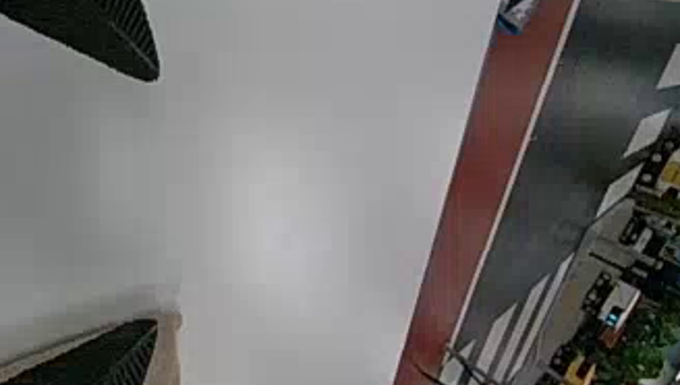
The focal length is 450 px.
[request] From the camera's point of view, is pixel [459, 127] more than 32 in away?
[reply] No.
[request] Estimate the camera's range to pixel [446, 307]. Measure in inches. Just the number.
[reply] 131.7
[request] Work out how far pixel [622, 38] is from the camera's viewpoint. Measure in inches. Just the number.
[reply] 143.5
[request] the camera and pixel [71, 174] less than 15 in apart?
[reply] Yes.
